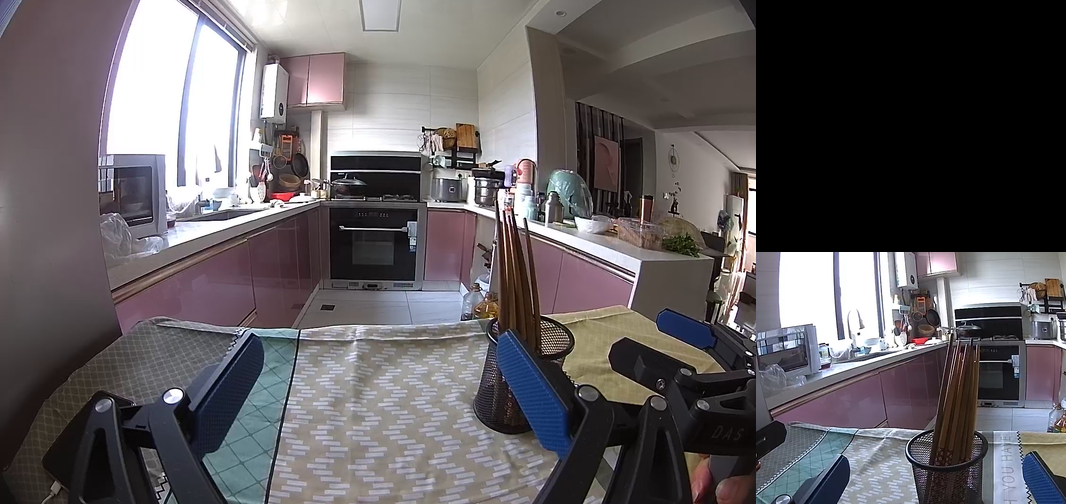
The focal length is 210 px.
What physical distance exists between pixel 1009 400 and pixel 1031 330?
0.98m

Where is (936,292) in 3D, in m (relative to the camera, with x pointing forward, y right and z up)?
(2.869, 0.333, 1.221)

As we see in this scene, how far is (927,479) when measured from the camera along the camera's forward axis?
0.628ft

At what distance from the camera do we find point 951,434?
23.8cm

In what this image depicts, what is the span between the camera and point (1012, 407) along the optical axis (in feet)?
7.42

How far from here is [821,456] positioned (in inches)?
15.47

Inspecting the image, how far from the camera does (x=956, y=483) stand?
18.5 cm

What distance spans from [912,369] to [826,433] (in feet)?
4.08

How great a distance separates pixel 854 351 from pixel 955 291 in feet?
5.84

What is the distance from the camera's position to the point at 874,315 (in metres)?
2.42

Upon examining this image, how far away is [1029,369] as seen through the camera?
2080 mm

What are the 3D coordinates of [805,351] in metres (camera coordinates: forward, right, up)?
(0.937, -0.512, 0.136)

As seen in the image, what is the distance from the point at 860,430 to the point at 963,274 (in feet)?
9.25

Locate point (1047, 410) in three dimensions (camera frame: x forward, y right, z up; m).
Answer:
(2.030, 1.522, -0.338)

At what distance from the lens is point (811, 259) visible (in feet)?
4.88

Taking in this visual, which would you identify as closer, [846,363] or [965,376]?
[965,376]

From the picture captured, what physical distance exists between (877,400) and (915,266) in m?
2.17

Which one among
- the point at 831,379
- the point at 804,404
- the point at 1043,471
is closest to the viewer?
the point at 1043,471

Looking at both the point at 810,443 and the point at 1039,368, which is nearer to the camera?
the point at 810,443

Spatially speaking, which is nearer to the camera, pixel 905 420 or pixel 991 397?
pixel 905 420

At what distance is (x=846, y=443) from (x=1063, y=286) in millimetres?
2985

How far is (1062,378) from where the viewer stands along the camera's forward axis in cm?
167.7

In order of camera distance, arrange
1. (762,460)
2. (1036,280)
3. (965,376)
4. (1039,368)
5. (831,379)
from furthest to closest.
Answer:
(1036,280)
(1039,368)
(831,379)
(762,460)
(965,376)
